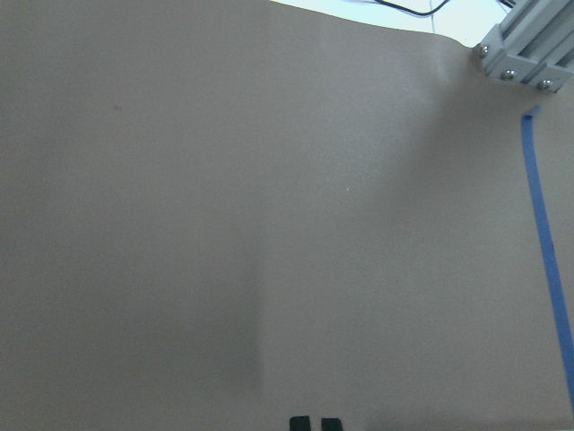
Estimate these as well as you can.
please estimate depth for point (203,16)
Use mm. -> Its depth is about 281 millimeters.
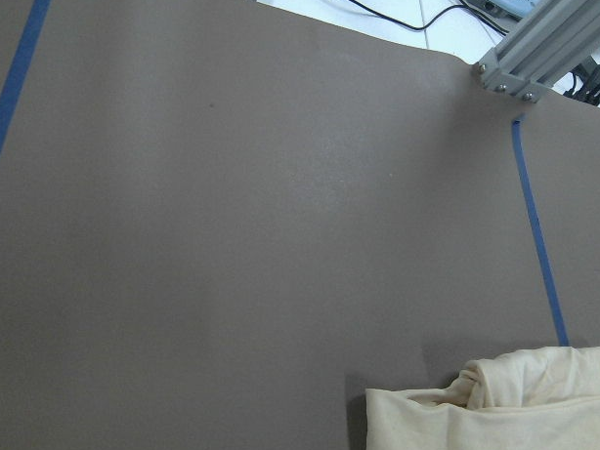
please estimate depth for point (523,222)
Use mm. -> Its depth is about 381 millimeters.
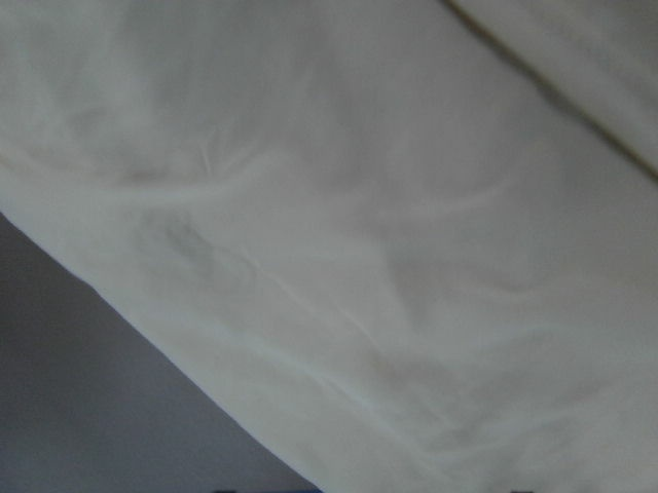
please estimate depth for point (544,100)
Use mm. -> Its depth is about 159 millimeters.
